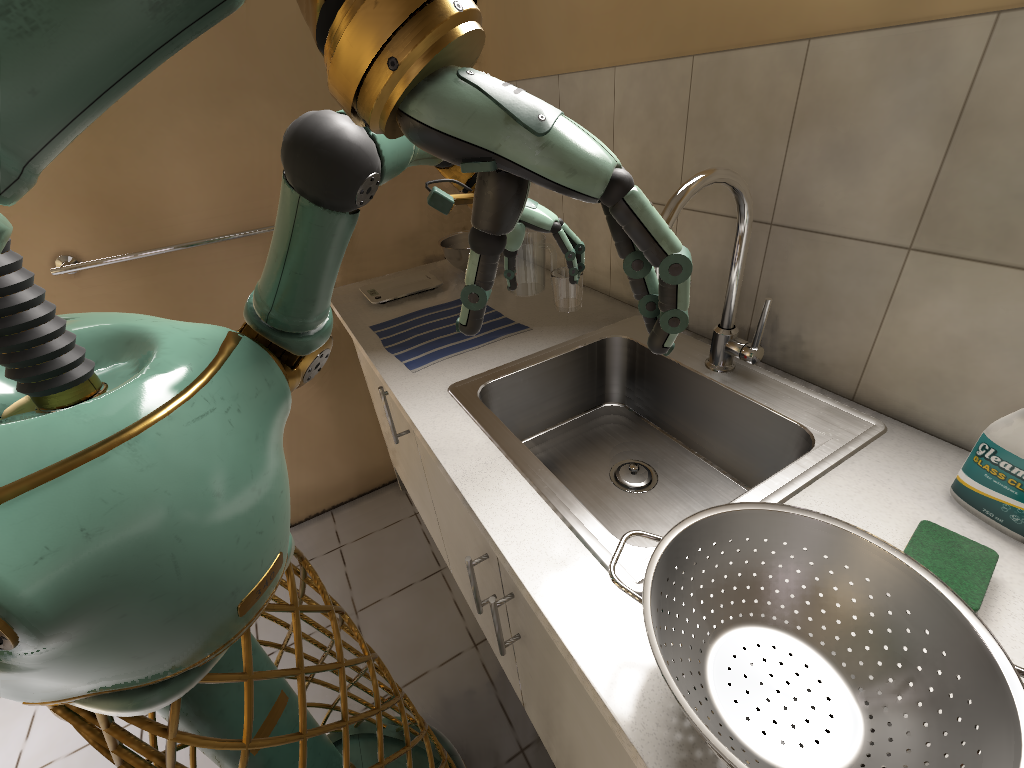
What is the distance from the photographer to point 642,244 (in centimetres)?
19.0

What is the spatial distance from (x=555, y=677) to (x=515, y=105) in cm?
78.4

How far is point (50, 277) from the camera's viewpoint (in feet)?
3.796

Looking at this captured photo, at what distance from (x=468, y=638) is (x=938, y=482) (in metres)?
1.238

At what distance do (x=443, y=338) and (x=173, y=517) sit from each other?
0.792 metres

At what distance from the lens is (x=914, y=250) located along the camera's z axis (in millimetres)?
606

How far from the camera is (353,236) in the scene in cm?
147.6

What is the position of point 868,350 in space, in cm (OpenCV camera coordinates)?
(54.6, -5.1, 69.7)

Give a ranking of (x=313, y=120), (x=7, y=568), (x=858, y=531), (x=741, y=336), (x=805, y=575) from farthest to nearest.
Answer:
(x=741, y=336) > (x=805, y=575) > (x=858, y=531) > (x=313, y=120) > (x=7, y=568)

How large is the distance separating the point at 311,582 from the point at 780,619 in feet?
1.917

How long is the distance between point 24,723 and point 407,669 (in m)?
1.103

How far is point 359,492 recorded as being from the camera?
192.4 cm

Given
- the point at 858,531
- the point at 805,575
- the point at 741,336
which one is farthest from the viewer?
the point at 741,336

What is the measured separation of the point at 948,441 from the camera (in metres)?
0.647

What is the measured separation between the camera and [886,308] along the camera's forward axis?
65.7 cm

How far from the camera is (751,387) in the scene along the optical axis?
31.44 inches

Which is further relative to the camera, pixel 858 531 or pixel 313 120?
pixel 858 531

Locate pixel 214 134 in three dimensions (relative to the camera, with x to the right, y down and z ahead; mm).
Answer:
(-782, -656, 1196)

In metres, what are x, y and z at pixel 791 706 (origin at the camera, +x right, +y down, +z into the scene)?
(0.237, 0.273, 0.385)

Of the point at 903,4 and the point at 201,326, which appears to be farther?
the point at 903,4

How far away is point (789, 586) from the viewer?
0.442m

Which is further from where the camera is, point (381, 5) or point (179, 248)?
point (179, 248)

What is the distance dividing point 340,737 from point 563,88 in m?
1.573
